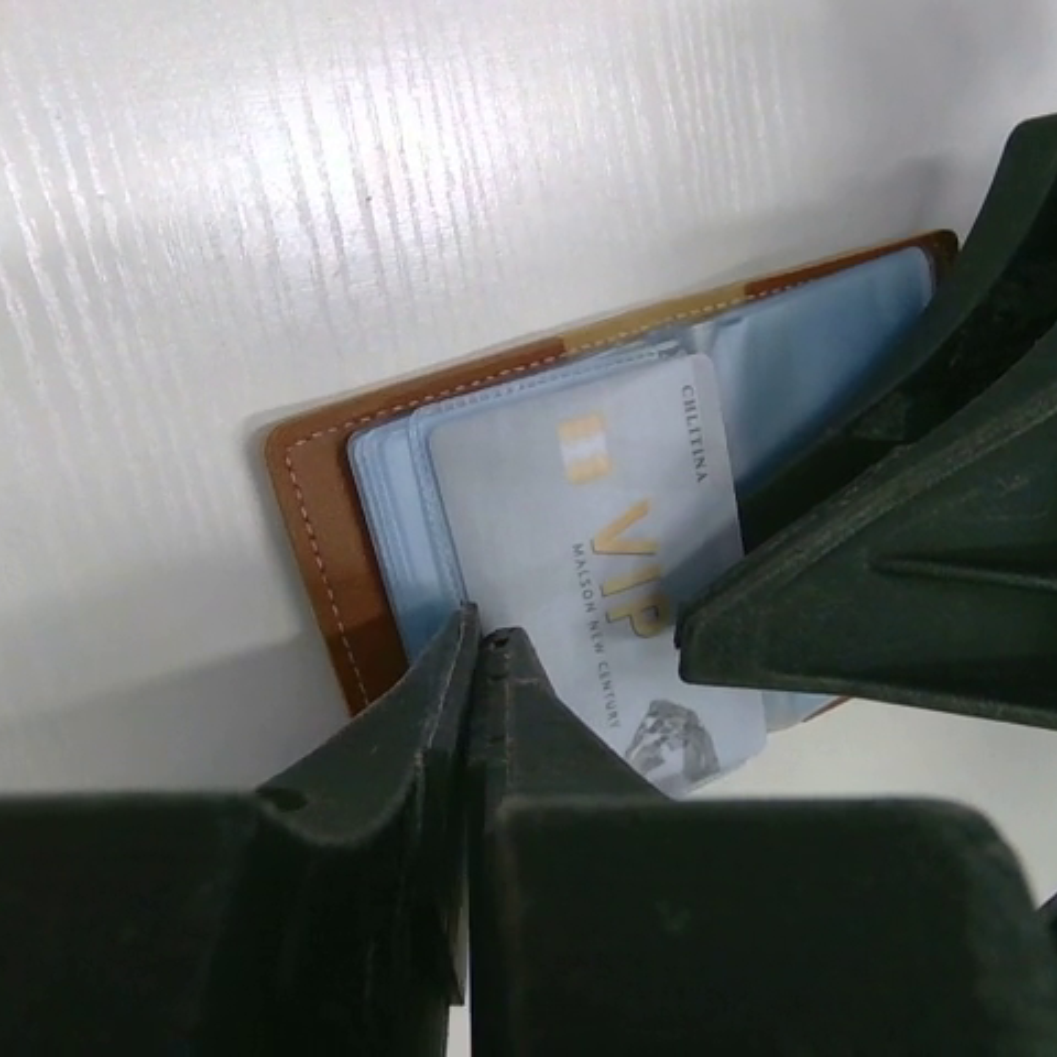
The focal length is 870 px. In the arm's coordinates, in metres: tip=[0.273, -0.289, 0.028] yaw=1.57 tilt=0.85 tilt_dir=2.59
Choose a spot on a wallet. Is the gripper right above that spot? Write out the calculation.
Wallet: at (844, 307)
Going straight down, the gripper lands at: (455, 629)
Gap right in the image ≈ 0.082 m
Gap up in the image ≈ 0.060 m
Image right, in the arm's axes = (cos(yaw), sin(yaw)) = (cos(1.57), sin(1.57)) = (0.001, 1.000)
Image up, in the arm's axes = (-sin(yaw), cos(yaw)) = (-1.000, 0.001)
Move = gap right * image right + gap up * image up = 0.082 * (0.001, 1.000) + 0.060 * (-1.000, 0.001) = (-0.060, 0.082) m
Target = tip + move = (0.273, -0.289) + (-0.060, 0.082) = (0.213, -0.207) m
Distance to move = sqrt((-0.060)^2 + 0.082^2) = 0.102 m
Lined up (within 0.02 m)? 0.102 >= 0.02, so no
